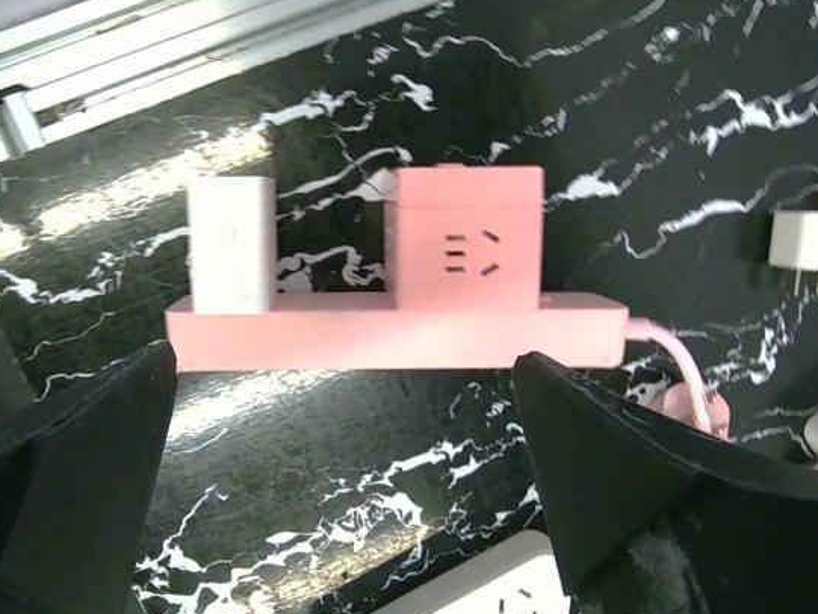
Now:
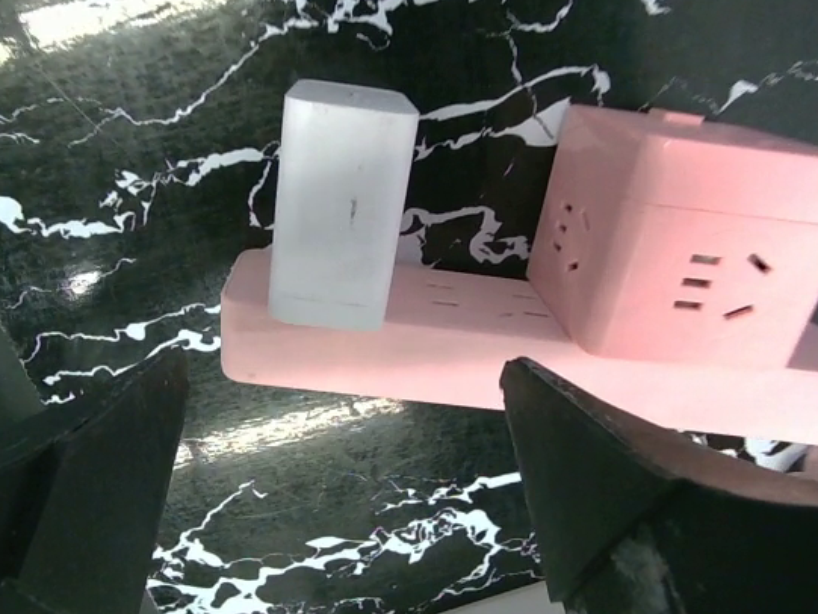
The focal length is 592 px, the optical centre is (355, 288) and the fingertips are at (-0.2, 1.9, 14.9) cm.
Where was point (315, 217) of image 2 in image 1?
[212, 244]
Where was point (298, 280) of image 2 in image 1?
[208, 285]
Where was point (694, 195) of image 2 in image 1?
[432, 197]
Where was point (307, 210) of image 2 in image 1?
[207, 241]
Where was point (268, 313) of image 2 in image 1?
[195, 314]
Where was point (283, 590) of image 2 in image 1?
[253, 591]
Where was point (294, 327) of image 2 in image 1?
[211, 318]
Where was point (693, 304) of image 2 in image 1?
[458, 268]
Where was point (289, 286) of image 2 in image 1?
[203, 291]
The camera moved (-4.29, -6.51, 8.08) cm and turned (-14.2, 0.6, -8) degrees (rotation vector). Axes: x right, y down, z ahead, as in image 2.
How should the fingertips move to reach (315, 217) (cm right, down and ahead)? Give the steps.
Same point in image 1: (212, 244)
Lens distortion: small
Corrected for the turn = (212, 244) rotated by (14.2, -0.6, 8) degrees = (216, 69)
Parallax in y = 69 − 217 = -148 px
Pixels from centre = 69 − 288 = -219 px
Depth = (focal length × move down − pixels from centre × move ahead) ÷ parallax = (592 × (-6.51) − (-219) × 8.08) ÷ (-148) = (-3853.92 − (-1769.52)) ÷ (-148) = -2084.4 ÷ (-148) = 14.1 cm
Right of the camera = (x − centre x) × depth ÷ focal length = (315 − 355) × 14.1 ÷ 592 = -1.0 cm
Down from the camera = (y − centre y) × depth ÷ focal length = (217 − 288) × 14.1 ÷ 592 = -1.7 cm
Offset = (right, down, depth) − fingertips = (-1.0, -1.7, 14.1) − (-0.2, 1.9, 14.9) = (-0.8, -3.6, -0.8) cm
Between the fingers? no
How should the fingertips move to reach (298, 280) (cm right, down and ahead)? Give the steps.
Same point in image 1: (208, 285)
Lens distortion: small
Corrected for the turn = (208, 285) rotated by (14.2, -0.6, 8) degrees = (208, 113)
Parallax in y = 113 − 280 = -167 px
Pixels from centre = 113 − 288 = -175 px
Depth = (focal length × move down − pixels from centre × move ahead) ÷ parallax = (592 × (-6.51) − (-175) × 8.08) ÷ (-167) = (-3853.92 − (-1414)) ÷ (-167) = -2439.92 ÷ (-167) = 14.6 cm
Right of the camera = (x − centre x) × depth ÷ focal length = (298 − 355) × 14.6 ÷ 592 = -1.4 cm
Down from the camera = (y − centre y) × depth ÷ focal length = (280 − 288) × 14.6 ÷ 592 = -0.2 cm
Offset = (right, down, depth) − fingertips = (-1.4, -0.2, 14.6) − (-0.2, 1.9, 14.9) = (-1.2, -2.1, -0.3) cm
Between the fingers? maybe
